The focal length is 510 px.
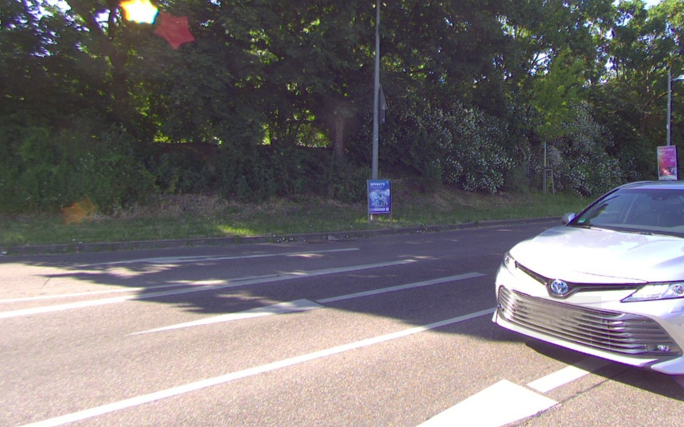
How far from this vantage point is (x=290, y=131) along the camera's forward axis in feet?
67.0

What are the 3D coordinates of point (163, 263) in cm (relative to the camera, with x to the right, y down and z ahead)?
(-287, 76, 859)

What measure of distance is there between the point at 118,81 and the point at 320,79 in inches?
313

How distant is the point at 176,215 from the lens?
42.9ft

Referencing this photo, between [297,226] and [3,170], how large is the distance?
691 cm

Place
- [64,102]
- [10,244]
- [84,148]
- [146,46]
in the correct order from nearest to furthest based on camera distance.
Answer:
[10,244] < [146,46] < [84,148] < [64,102]

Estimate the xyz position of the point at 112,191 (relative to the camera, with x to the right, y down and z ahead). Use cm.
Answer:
(-544, -53, 1258)

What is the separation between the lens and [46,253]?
9655 mm

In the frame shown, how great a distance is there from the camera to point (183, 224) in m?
12.2

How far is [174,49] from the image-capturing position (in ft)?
38.9

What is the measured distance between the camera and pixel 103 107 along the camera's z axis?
1660cm

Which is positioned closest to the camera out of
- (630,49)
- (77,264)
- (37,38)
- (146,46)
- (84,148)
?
(77,264)

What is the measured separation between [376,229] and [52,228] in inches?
279

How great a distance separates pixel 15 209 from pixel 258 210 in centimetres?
539

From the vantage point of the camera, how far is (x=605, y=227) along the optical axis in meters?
4.59

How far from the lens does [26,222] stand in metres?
11.6

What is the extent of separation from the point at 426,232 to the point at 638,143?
860 inches

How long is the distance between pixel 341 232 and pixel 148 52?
591 cm

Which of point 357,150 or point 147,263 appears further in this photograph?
point 357,150

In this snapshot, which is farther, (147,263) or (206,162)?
(206,162)

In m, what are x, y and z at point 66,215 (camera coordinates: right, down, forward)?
(-6.33, 0.01, 12.30)

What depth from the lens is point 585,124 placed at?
83.2 ft
